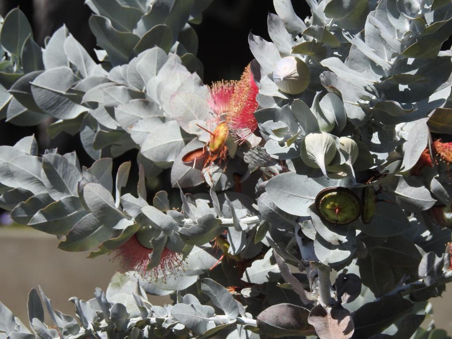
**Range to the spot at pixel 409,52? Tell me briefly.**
614 millimetres from the camera.

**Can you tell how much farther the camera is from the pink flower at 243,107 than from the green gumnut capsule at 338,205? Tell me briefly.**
About 116 millimetres.

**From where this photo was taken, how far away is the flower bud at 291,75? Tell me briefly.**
Estimated at 641 millimetres.

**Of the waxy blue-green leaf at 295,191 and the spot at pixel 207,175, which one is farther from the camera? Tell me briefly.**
Looks like the spot at pixel 207,175.

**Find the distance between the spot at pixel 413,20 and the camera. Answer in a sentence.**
The depth is 608 millimetres.

